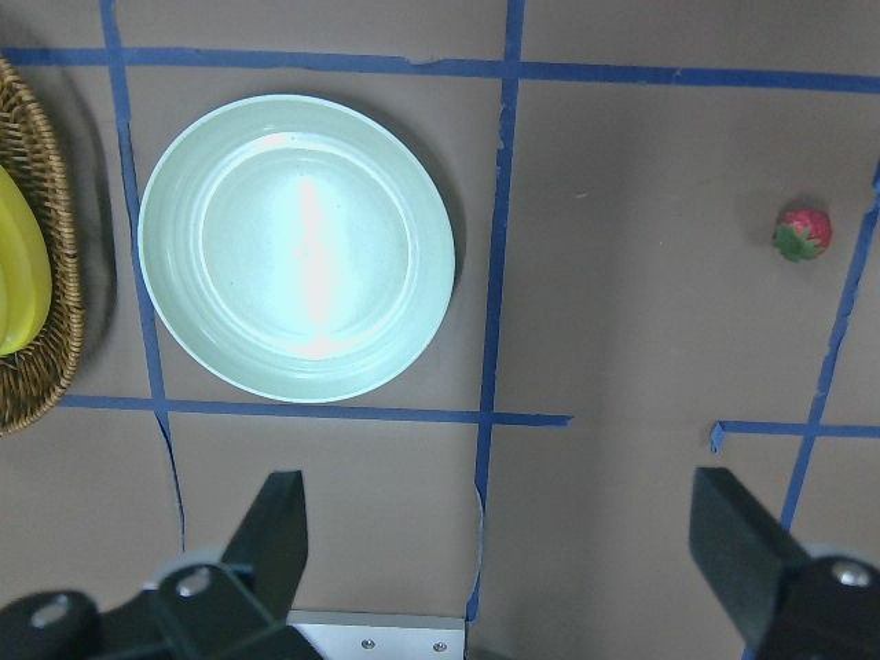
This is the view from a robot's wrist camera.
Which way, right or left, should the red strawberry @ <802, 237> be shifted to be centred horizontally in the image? Left.
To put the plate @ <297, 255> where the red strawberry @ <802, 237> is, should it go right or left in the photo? Right.
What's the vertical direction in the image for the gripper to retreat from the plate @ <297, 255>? Down.
